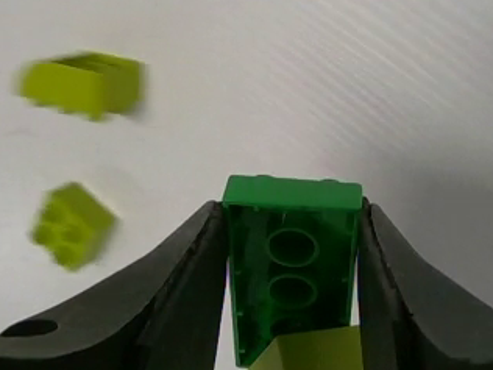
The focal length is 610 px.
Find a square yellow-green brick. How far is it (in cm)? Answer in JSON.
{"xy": [75, 225], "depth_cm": 30.2}
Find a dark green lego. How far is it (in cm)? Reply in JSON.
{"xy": [294, 228], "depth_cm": 14.0}
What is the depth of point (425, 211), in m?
0.24
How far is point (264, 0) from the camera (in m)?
0.25
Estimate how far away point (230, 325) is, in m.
0.30
